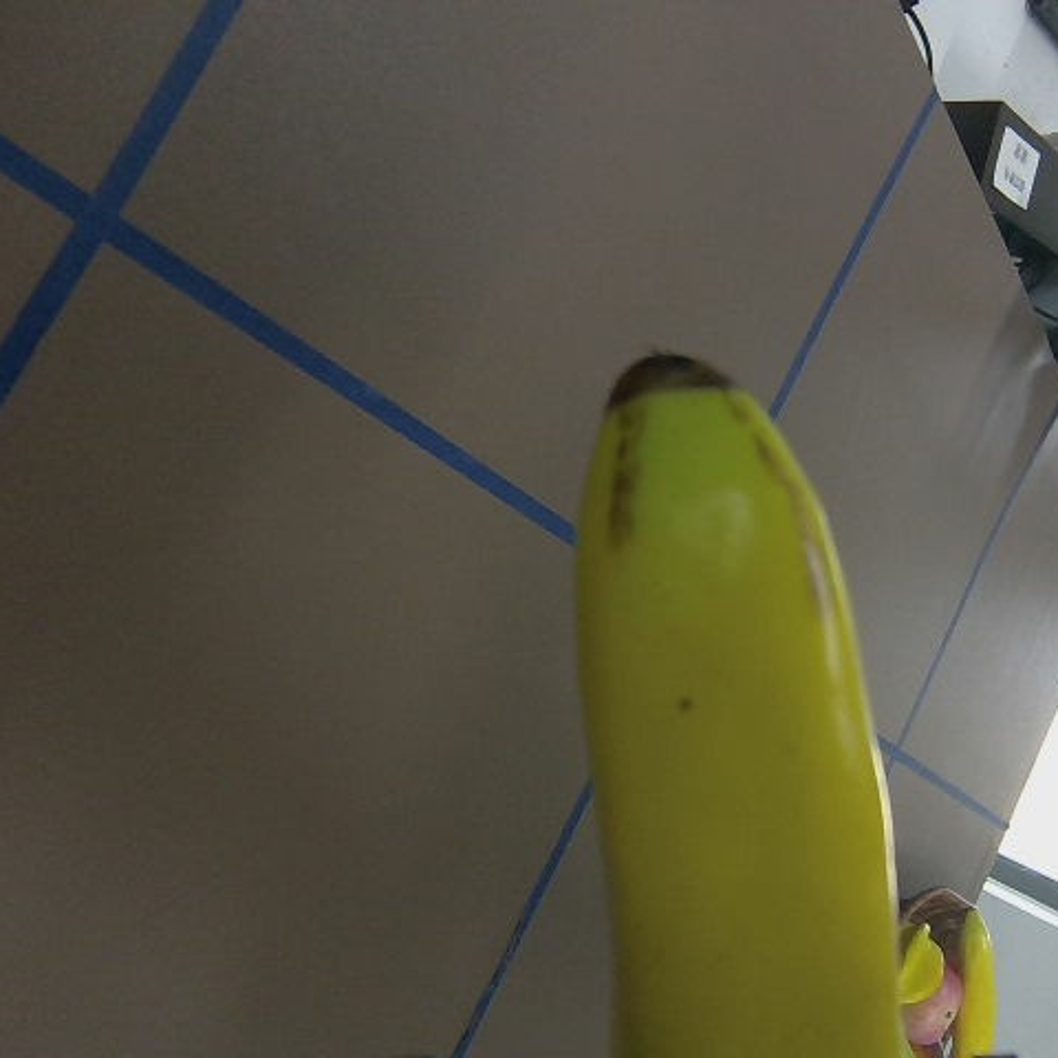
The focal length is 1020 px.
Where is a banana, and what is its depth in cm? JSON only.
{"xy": [735, 761], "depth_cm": 10.9}
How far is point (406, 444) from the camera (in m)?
0.461
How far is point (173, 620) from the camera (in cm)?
40.3
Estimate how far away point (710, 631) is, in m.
0.109
